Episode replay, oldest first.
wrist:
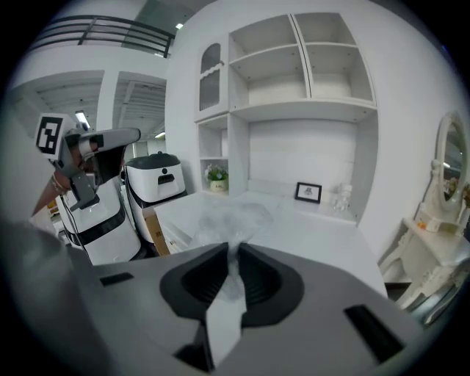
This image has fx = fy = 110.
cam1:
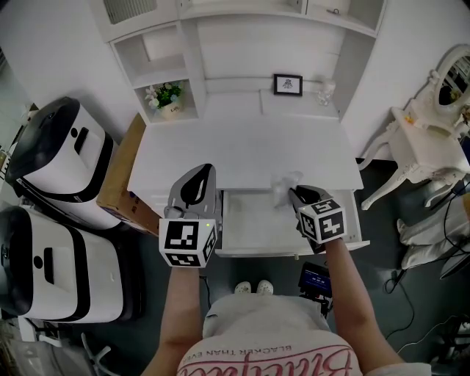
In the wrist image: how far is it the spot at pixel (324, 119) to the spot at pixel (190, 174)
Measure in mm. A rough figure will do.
1334
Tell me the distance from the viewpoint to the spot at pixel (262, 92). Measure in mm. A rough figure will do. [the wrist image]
602
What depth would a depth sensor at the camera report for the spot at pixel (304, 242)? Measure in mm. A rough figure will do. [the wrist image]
319
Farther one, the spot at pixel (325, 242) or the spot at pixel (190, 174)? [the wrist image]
spot at pixel (190, 174)
